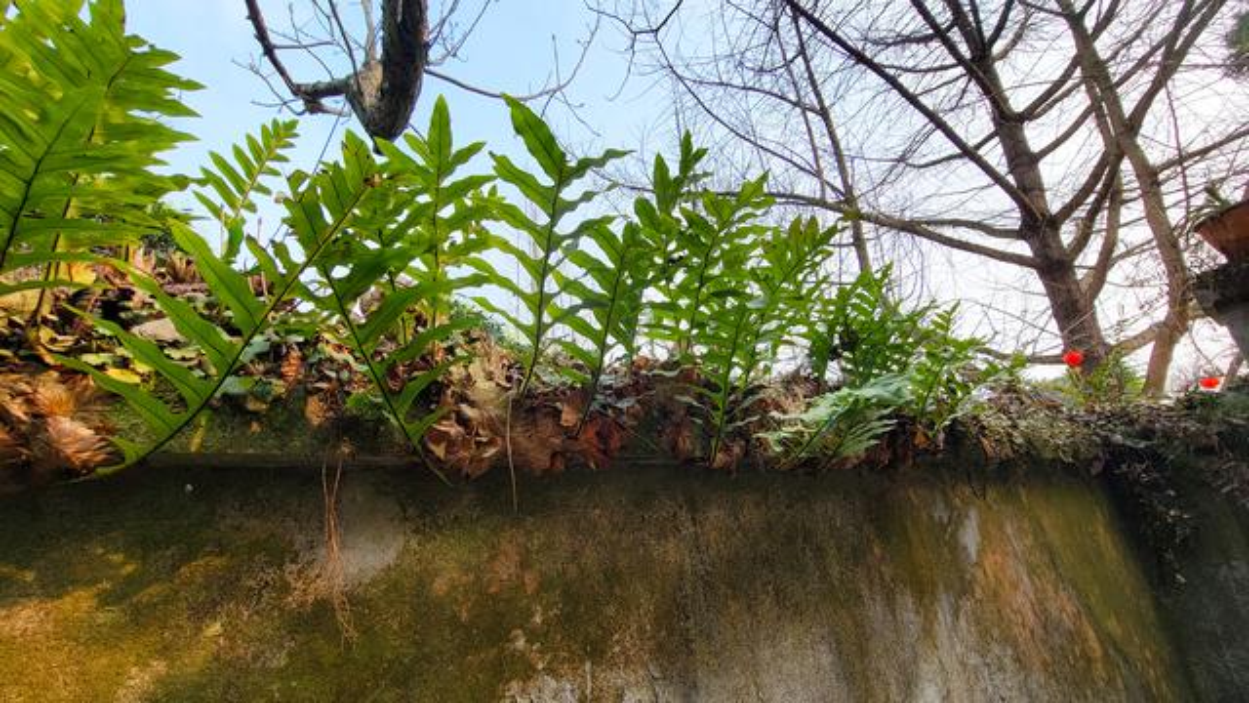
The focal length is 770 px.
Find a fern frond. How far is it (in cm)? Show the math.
Location: (237, 295)
Edges: (112, 467), (365, 147)
Apparent span = √((365 − 112)² + (467 − 147)²) = 408 px
Physical span ≈ 44.0 cm
Distance = focal length × physical span ÷ apparent span = 770 × 44.0 ÷ 408 = 83.0 cm
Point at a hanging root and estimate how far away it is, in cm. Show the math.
Location: (334, 553)
Edges: (324, 463), (346, 639)
Apparent span = √((346 − 324)² + (639 − 463)²) = 177 px
Physical span ≈ 21.7 cm
Distance = focal length × physical span ÷ apparent span = 770 × 21.7 ÷ 177 = 94.4 cm
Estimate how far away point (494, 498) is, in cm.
111.6
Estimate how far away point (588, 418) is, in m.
1.140
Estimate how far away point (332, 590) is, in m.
0.940
